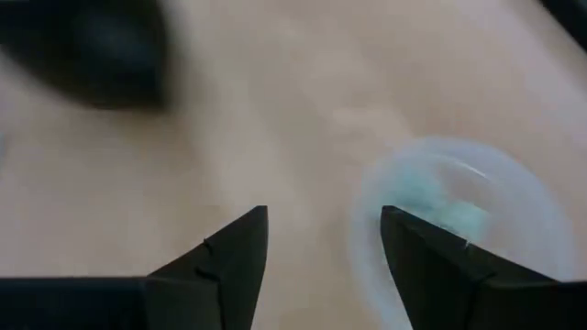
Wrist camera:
[request] Where along the depth axis is pixel [460, 30], counting from the camera? Use metres. Tell me briefly.
[reply] From where the picture was taken, pixel [460, 30] is about 0.241 meters away.
[request] Pixel [464, 108] vs pixel [210, 241], which is nearer the lens? Tell me briefly.
[reply] Looking at pixel [464, 108] and pixel [210, 241], the camera sits closer to pixel [210, 241].
[request] Assess if pixel [354, 242] is at a larger distance from the camera than pixel [385, 233].
[reply] Yes.
[request] Compare the depth of pixel [511, 246] and pixel [452, 302]; which is closer to the camera? Tell me briefly.
[reply] Depth-wise, of pixel [511, 246] and pixel [452, 302], the nearer is pixel [452, 302].
